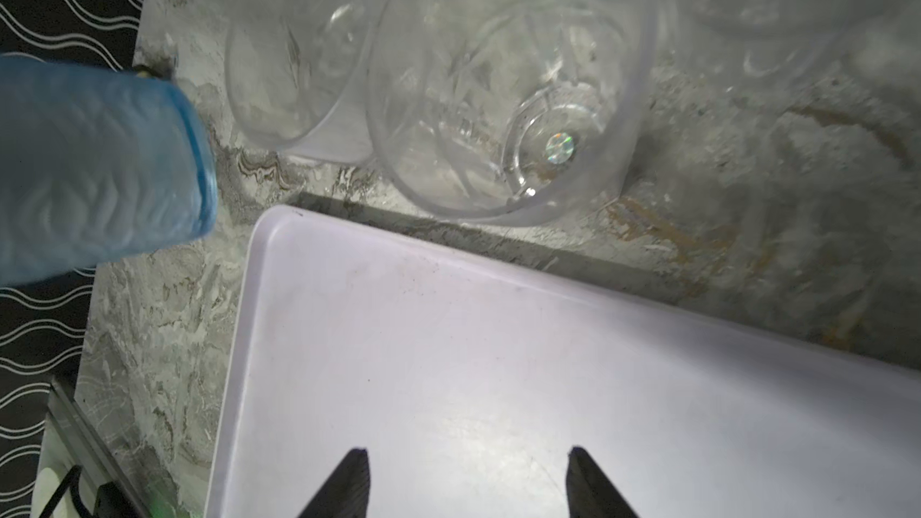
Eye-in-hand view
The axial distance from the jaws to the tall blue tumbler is 6.3 cm.
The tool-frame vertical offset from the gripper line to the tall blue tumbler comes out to 5.5 cm up.
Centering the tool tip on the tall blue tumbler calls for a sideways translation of 13.4 cm left.
